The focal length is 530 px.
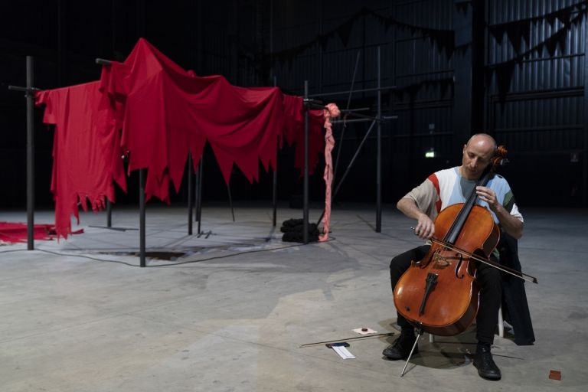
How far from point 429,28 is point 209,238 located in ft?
41.4

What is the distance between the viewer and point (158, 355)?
2.79 m

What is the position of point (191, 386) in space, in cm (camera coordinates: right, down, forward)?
(-46, 86, 236)

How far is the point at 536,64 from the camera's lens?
16109mm

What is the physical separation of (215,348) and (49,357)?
865mm

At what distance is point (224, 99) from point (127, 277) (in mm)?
2206

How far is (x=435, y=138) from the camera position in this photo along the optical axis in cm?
1759

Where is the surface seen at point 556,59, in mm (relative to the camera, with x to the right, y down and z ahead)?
(7943, -4127, 15859)

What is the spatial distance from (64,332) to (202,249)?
3848 millimetres

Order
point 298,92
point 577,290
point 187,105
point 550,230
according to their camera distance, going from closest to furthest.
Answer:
point 577,290, point 187,105, point 550,230, point 298,92

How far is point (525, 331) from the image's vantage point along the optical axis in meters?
2.91

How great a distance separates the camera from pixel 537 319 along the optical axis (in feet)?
11.6

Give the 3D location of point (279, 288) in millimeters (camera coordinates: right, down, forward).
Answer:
(-129, 800, 4551)

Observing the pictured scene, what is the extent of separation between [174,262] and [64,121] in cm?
223

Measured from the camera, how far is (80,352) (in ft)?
9.32

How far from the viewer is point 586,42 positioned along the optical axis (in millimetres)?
15352

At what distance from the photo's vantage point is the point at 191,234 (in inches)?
344

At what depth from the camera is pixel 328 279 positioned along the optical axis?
4.99 meters

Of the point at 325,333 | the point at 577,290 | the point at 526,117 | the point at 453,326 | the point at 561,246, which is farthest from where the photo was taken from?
the point at 526,117

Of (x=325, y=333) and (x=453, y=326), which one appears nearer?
(x=453, y=326)

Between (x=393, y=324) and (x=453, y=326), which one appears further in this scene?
(x=393, y=324)

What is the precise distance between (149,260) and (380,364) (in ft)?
13.2

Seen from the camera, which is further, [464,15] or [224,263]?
[464,15]
